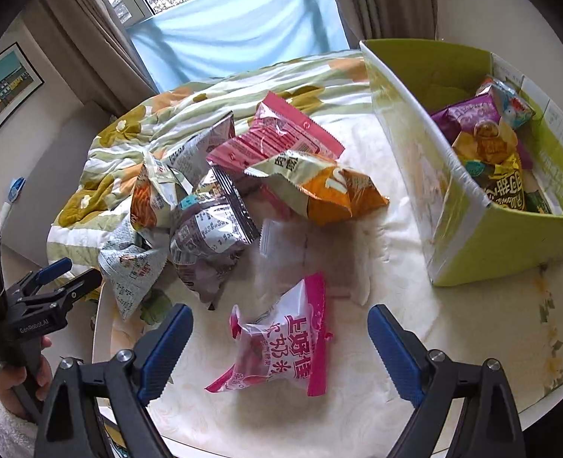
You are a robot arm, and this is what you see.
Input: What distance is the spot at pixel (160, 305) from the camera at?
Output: Around 0.244 meters
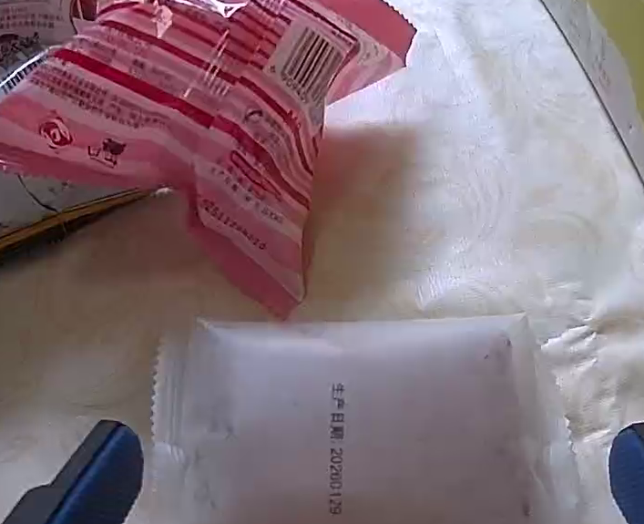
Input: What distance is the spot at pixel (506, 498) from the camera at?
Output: Around 0.107 meters
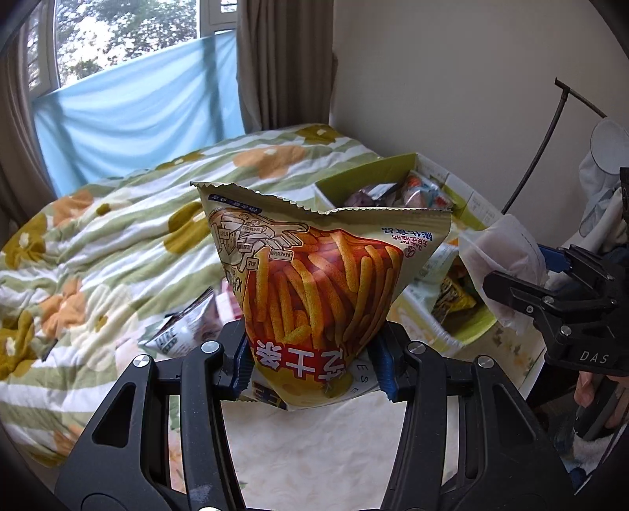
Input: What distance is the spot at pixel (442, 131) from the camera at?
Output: Around 0.832 meters
